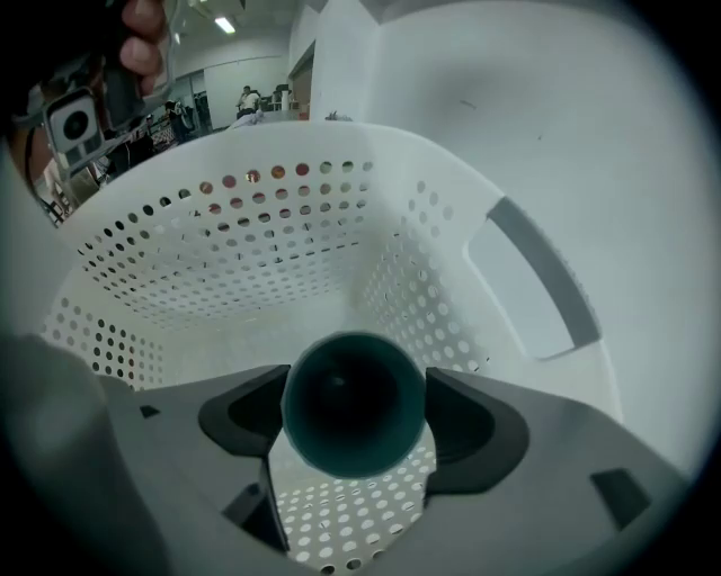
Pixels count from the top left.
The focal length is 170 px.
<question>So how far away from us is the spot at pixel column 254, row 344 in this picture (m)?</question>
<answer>0.205 meters.</answer>
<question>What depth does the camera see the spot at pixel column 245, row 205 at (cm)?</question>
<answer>11.2 centimeters.</answer>
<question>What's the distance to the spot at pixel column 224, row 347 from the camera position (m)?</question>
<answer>0.194 meters.</answer>
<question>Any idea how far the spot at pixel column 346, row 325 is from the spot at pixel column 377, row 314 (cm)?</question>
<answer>4.8 centimeters.</answer>
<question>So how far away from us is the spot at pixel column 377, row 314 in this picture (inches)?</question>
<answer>9.4 inches.</answer>
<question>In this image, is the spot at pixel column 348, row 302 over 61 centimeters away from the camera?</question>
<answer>No.</answer>
